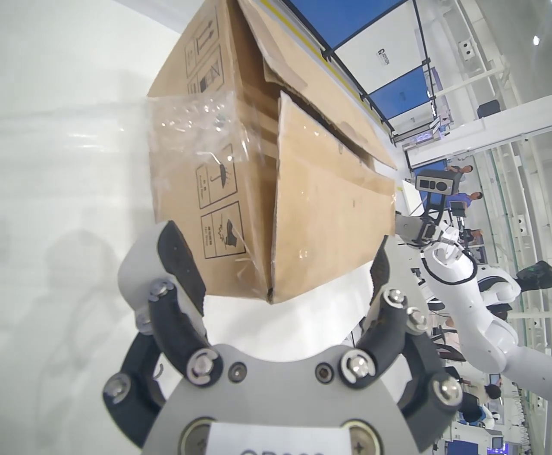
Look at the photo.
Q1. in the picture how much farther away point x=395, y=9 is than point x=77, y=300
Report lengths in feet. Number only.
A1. 6

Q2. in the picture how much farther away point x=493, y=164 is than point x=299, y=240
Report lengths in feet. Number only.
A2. 16

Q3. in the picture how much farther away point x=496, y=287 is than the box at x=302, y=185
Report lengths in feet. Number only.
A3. 4

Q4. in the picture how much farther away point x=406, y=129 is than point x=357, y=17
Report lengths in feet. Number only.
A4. 9

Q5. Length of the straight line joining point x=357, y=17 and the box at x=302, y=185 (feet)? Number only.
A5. 10

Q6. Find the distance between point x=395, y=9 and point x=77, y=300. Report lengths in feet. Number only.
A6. 11

